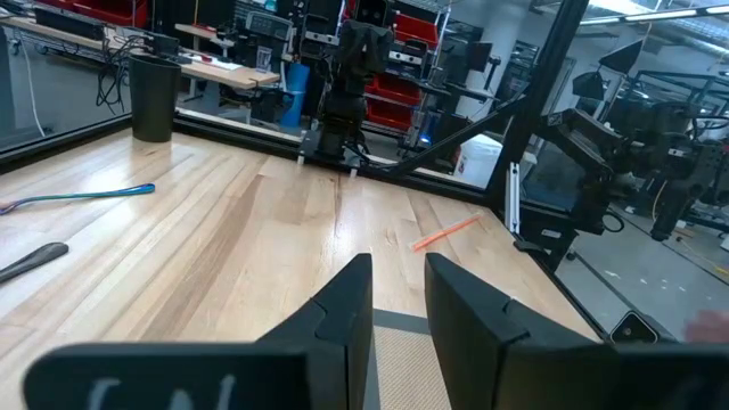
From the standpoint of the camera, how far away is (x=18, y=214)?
0.38 metres

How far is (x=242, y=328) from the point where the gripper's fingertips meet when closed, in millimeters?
257

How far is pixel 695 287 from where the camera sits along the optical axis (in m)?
3.54

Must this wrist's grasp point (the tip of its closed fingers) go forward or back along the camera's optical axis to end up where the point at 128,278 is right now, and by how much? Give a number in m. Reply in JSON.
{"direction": "forward", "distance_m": 0.227}

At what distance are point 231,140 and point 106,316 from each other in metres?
0.53

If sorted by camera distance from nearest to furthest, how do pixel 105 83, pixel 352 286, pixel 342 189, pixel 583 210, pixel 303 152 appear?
pixel 352 286 → pixel 342 189 → pixel 303 152 → pixel 583 210 → pixel 105 83

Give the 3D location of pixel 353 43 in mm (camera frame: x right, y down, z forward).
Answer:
(-19, -229, 510)

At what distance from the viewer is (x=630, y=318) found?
42.7cm

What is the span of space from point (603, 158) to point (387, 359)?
2.449 ft

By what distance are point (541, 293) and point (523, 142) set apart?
0.37 meters

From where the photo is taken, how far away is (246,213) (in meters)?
0.51

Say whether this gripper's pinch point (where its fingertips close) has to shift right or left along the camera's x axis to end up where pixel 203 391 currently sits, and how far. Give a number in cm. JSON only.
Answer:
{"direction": "left", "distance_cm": 2.6}

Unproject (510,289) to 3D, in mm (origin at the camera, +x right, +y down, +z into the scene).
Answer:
(201, 114, 515)

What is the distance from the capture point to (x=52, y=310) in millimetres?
285

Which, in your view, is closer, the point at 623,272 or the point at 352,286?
the point at 352,286

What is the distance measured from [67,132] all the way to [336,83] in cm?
43.8

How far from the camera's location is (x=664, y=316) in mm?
2823

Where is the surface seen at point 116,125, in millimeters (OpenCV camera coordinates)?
(-453, -150, 660)

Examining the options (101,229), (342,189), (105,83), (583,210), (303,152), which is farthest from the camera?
(105,83)

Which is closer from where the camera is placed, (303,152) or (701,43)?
(303,152)

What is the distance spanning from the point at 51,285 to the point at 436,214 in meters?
0.57

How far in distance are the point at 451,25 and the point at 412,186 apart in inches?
191.19

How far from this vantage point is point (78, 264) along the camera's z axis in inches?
13.22

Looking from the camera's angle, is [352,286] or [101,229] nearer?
[352,286]

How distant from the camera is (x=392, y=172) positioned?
0.80 m

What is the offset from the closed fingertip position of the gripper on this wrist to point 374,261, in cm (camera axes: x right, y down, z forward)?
(-0.1, 5.0, 37.6)

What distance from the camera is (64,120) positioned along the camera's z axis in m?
2.92
